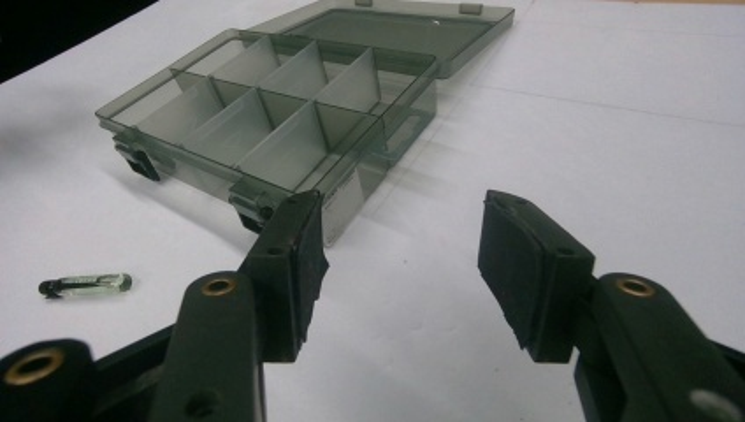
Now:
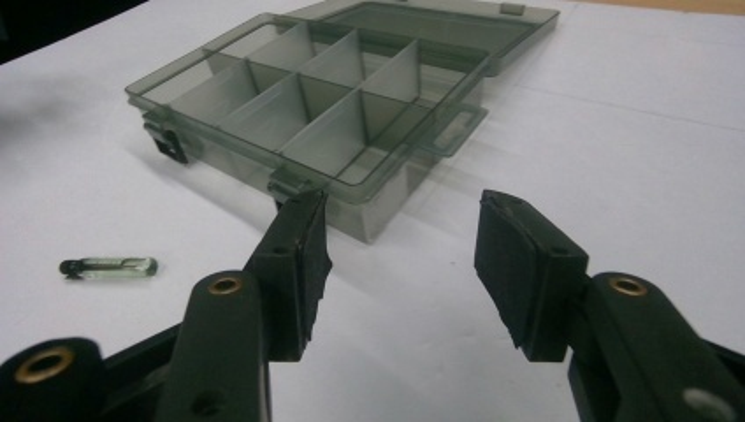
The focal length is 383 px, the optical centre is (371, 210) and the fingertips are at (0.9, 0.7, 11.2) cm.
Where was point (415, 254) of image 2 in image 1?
[372, 254]
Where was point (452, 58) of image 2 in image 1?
[405, 63]
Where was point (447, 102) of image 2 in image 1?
[394, 108]
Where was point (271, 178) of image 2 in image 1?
[231, 192]
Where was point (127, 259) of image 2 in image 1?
[102, 276]
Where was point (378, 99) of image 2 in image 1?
[332, 109]
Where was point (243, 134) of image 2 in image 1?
[205, 151]
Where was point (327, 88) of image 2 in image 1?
[286, 101]
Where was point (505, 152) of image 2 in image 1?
[458, 150]
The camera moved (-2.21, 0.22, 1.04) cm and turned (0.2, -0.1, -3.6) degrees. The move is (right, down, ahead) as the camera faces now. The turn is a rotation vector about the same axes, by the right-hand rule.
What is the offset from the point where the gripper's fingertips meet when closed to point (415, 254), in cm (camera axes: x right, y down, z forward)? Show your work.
Match in image 1: (372, 254)
Lens distortion: small
Corrected for the turn = (372, 254) rotated by (-0.2, 0.1, 3.6) degrees = (370, 255)
Parallax in x = 370 − 415 = -45 px
Pixels from centre = 370 − 371 = -1 px
Depth = (focal length × move right − pixels from centre × move ahead) / parallax = (383 × (-2.21) − (-1) × 1.04) / (-45) = (-846.43 − (-1.04)) / (-45) = -845.39 / (-45) = 18.8 cm
Right of the camera = (x − centre x) × depth / focal length = (415 − 371) × 18.8 / 383 = 2.2 cm
Down from the camera = (y − centre y) × depth / focal length = (254 − 210) × 18.8 / 383 = 2.2 cm
Offset = (right, down, depth) − fingertips = (2.2, 2.2, 18.8) − (0.9, 0.7, 11.2) = (1.3, 1.5, 7.6) cm
Between the fingers? no
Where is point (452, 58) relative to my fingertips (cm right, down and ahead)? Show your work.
Match in image 1: (405, 63)
Lens distortion: small
Corrected for the turn = (405, 63) rotated by (-0.2, 0.1, 3.6) degrees = (415, 67)
Parallax in x = 415 − 452 = -37 px
Pixels from centre = 415 − 371 = 44 px
Depth = (focal length × move right − pixels from centre × move ahead) / parallax = (383 × (-2.21) − 44 × 1.04) / (-37) = (-846.43 − 45.76) / (-37) = -892.19 / (-37) = 24.1 cm
Right of the camera = (x − centre x) × depth / focal length = (452 − 371) × 24.1 / 383 = 5.1 cm
Down from the camera = (y − centre y) × depth / focal length = (58 − 210) × 24.1 / 383 = -9.6 cm
Offset = (right, down, depth) − fingertips = (5.1, -9.6, 24.1) − (0.9, 0.7, 11.2) = (4.2, -10.3, 12.9) cm
Between the fingers? no
